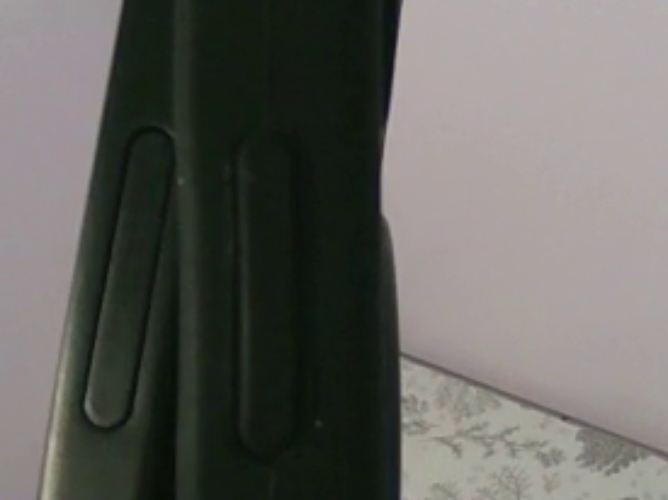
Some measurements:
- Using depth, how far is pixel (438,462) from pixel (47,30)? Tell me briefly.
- The distance is about 17.1 inches.
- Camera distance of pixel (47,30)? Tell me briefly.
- 31.4 inches or so.
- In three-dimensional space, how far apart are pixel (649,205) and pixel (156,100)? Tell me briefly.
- The distance is about 19.7 inches.
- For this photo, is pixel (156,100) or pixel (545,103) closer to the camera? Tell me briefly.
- Should be pixel (156,100).
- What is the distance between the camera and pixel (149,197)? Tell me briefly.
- Roughly 2.4 inches.
